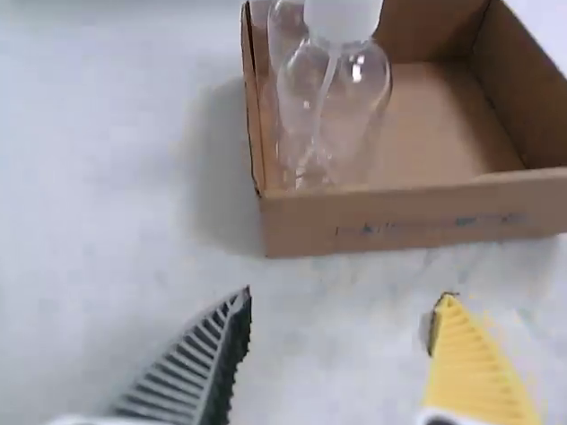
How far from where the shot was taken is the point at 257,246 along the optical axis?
0.651 feet

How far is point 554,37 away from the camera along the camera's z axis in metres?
0.278

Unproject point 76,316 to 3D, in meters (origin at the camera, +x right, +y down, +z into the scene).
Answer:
(-0.091, 0.046, 0.178)

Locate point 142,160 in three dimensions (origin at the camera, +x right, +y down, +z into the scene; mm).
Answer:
(-79, -29, 226)

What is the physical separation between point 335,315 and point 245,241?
0.182ft

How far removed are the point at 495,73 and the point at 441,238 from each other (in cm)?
13.3

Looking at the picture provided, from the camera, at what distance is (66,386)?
163mm

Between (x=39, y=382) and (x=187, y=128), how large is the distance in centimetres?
14.7

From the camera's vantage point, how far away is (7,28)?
29.5 centimetres

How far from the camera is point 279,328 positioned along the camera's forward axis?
17.7 centimetres

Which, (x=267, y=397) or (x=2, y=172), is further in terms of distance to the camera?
(x=2, y=172)

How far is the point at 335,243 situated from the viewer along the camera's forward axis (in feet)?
0.637

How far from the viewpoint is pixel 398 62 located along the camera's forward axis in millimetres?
288

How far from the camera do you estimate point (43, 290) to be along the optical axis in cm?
18.5

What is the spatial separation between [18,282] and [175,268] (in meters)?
0.072

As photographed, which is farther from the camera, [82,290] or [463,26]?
[463,26]

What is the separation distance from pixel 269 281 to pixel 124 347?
6.8cm

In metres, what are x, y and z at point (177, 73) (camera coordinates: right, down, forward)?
(-0.070, -0.091, 0.267)

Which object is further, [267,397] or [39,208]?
[39,208]

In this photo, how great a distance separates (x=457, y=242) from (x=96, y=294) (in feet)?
0.570

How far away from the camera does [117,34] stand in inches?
11.39
